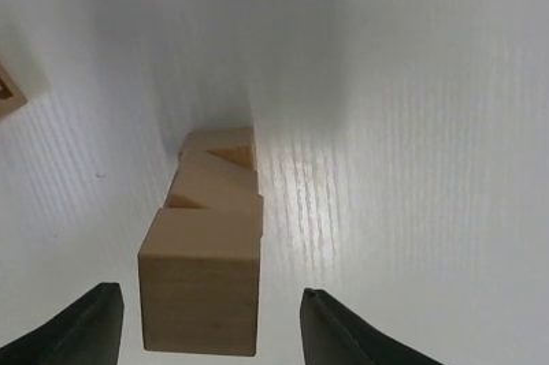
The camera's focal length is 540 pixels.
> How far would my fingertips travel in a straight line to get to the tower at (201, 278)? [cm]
1.8
